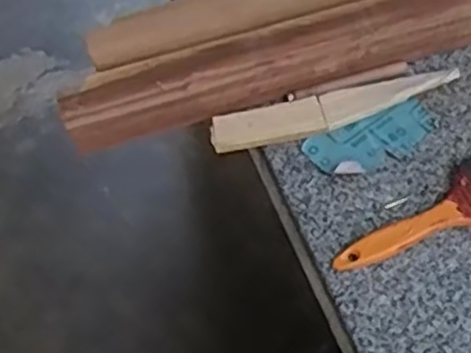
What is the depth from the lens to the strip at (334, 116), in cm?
57.8
